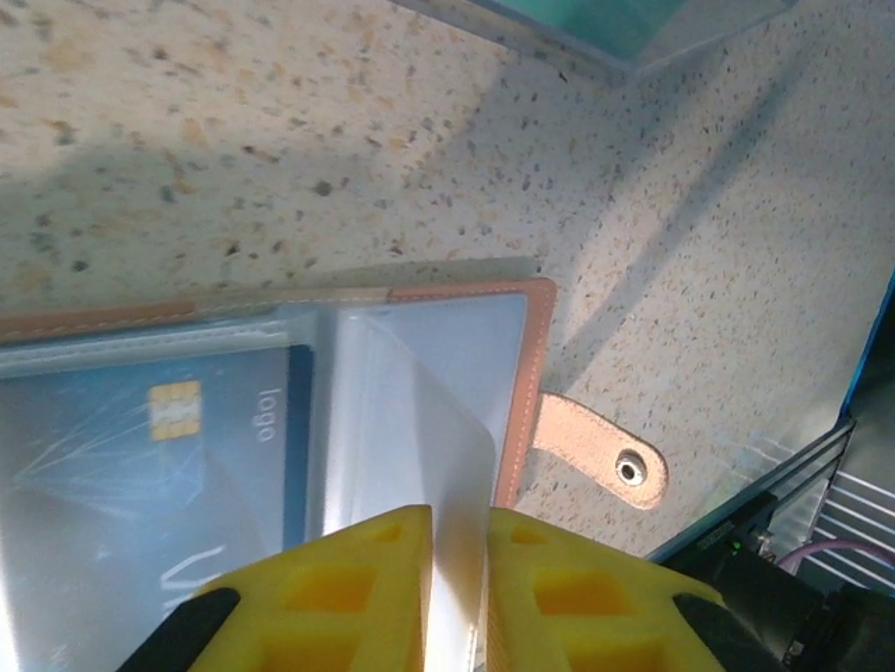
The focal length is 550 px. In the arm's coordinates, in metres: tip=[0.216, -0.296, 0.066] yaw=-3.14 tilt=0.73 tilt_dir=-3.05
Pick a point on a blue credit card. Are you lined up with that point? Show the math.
Blue credit card: at (154, 476)
Where the gripper would land if lowered straight down: (454, 535)
Error right in the image ≈ -0.036 m
Error up in the image ≈ 0.005 m
Image right, in the arm's axes = (cos(yaw), sin(yaw)) = (cos(-3.14), sin(-3.14)) = (-1.000, -0.002)
Image up, in the arm's axes = (-sin(yaw), cos(yaw)) = (0.002, -1.000)
Move = error right × image right + error up × image up = -0.036 × (-1.000, -0.002) + 0.005 × (0.002, -1.000) = (0.036, -0.005) m
New position = tip + move = (0.216, -0.296) + (0.036, -0.005) = (0.252, -0.301) m
Length of the move = √(0.036² + (-0.005)²) = 0.036 m
Lined up (within 0.02 m)? 0.036 ≥ 0.02, so no
